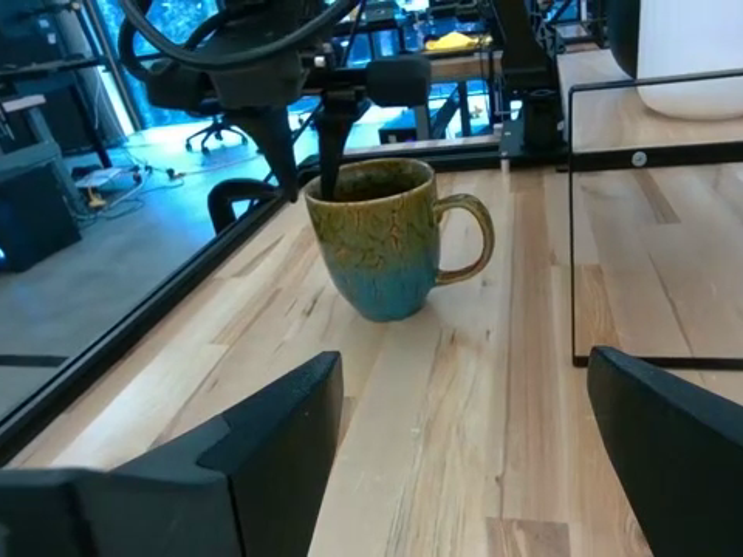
### I need to line up with the olive-brown mug. How far sideways? Use centimeters. Tell me briefly.
Approximately 3.6cm left.

### distance from camera to the olive-brown mug? Use centimeters. Answer in a sentence.
It's roughly 36.8cm from the lens.

